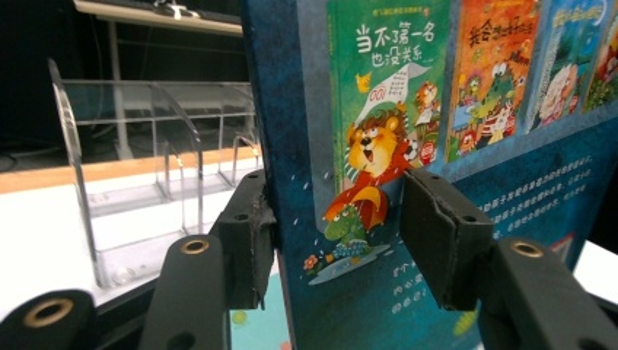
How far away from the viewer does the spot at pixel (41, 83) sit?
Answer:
1332 millimeters, roughly.
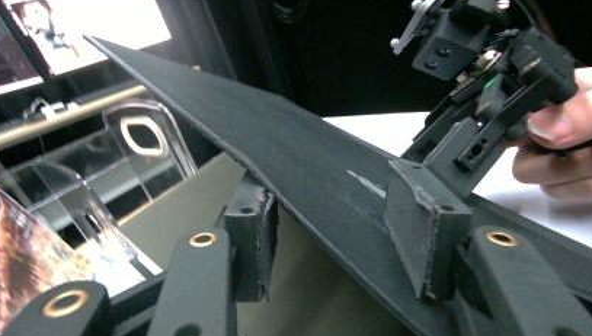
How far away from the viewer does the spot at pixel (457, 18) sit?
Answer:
185 millimeters, roughly.
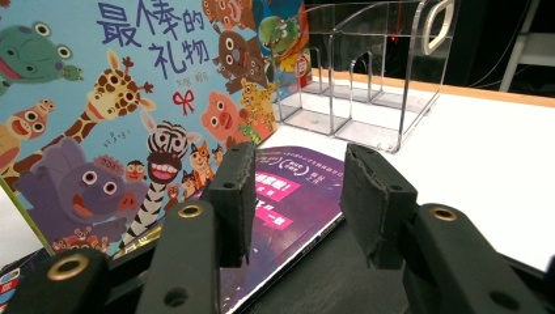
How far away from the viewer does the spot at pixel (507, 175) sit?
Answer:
252 millimeters, roughly.
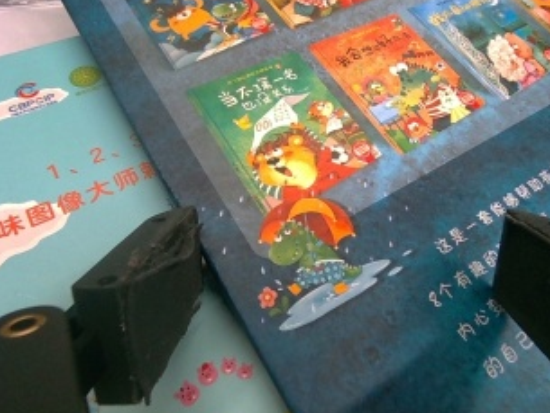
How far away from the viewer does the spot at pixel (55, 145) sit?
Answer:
123 millimeters, roughly.
